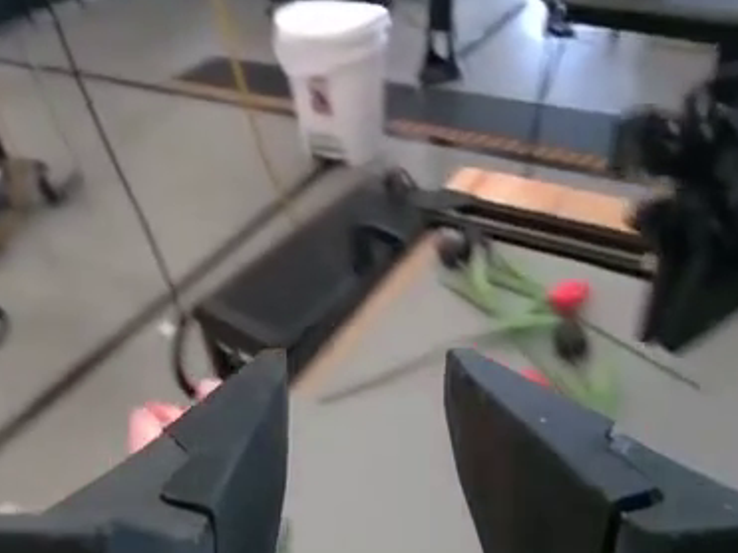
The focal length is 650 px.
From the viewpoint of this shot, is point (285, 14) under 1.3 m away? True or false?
False
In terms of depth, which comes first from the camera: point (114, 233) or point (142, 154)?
Point (114, 233)
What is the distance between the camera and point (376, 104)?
2.71 m
